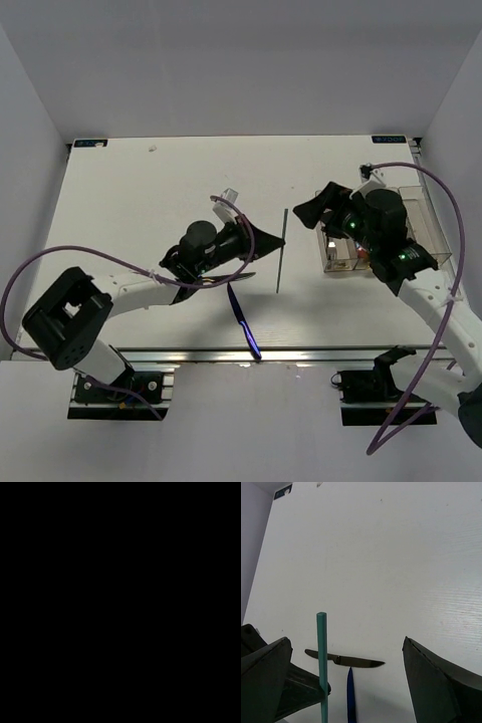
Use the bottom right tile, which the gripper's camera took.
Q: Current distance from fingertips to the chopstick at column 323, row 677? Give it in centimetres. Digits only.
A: 6.5
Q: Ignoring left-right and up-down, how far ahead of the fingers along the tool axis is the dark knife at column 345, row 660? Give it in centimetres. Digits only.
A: 13.1
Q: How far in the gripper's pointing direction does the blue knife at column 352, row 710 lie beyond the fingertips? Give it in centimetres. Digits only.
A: 4.3
